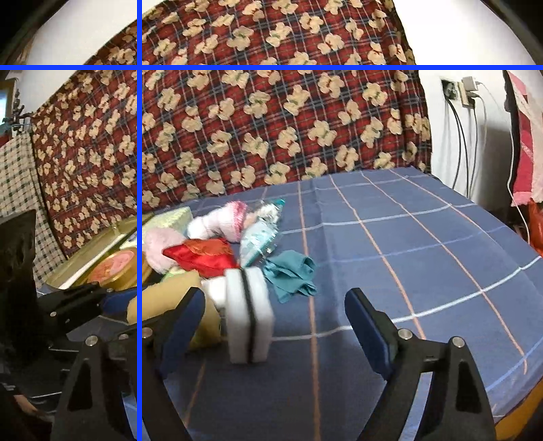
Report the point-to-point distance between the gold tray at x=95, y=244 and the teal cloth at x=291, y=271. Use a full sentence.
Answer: The segment joining the gold tray at x=95, y=244 and the teal cloth at x=291, y=271 has a length of 52.7 cm.
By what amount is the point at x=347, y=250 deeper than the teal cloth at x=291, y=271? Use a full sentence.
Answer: The camera's distance to the point at x=347, y=250 is greater than its distance to the teal cloth at x=291, y=271 by 4.6 cm.
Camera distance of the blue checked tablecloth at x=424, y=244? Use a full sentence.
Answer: From the lens, the blue checked tablecloth at x=424, y=244 is about 21.0 cm away.
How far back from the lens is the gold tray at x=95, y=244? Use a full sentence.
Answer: In this image, the depth of the gold tray at x=95, y=244 is roughly 39.8 cm.
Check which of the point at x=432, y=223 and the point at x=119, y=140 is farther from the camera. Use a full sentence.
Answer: Between the point at x=432, y=223 and the point at x=119, y=140, the object deeper in the scene is the point at x=119, y=140.
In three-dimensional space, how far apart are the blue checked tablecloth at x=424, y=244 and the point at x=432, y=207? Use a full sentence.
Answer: As the crow flies, the blue checked tablecloth at x=424, y=244 to the point at x=432, y=207 is 12.3 cm.
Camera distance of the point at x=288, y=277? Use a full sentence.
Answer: The range from the camera to the point at x=288, y=277 is 20.2 cm.
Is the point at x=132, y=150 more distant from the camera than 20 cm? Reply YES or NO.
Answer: YES
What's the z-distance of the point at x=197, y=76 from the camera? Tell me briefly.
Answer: The depth at the point at x=197, y=76 is 41.2 cm.
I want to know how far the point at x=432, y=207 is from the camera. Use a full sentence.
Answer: The point at x=432, y=207 lies at roughly 27.8 cm from the camera.
